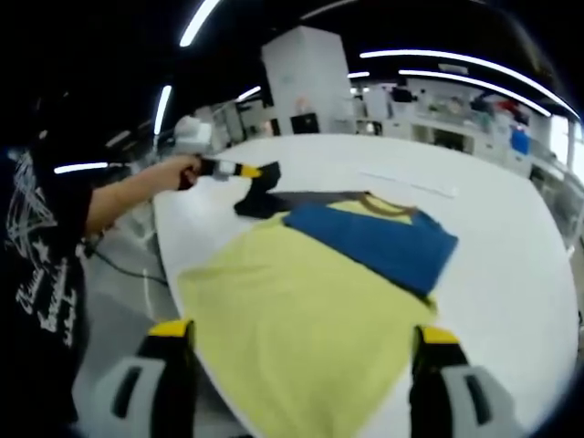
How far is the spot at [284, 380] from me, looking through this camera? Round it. 16 centimetres
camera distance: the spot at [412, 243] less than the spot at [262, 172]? yes
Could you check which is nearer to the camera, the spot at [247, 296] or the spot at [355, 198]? the spot at [247, 296]
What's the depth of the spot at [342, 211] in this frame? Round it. 38 centimetres
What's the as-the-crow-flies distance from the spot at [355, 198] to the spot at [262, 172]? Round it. 21 centimetres
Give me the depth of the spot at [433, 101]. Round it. 278 centimetres
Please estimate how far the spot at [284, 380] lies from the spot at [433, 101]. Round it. 516 centimetres
